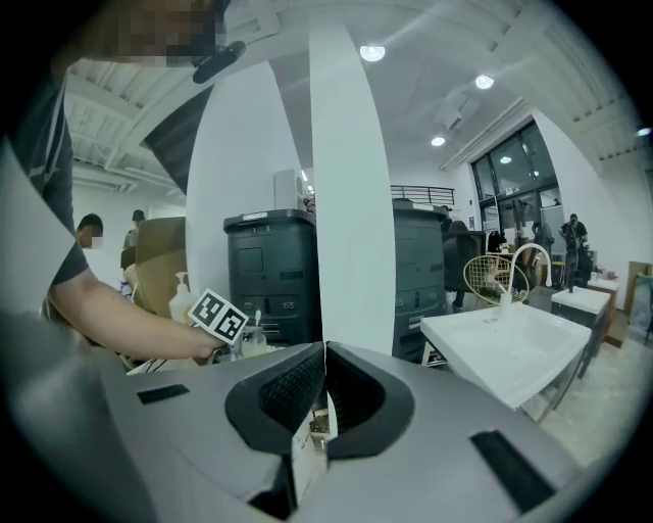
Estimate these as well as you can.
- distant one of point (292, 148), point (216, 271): Point (292, 148)
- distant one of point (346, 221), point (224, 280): Point (224, 280)
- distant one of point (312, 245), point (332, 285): Point (312, 245)
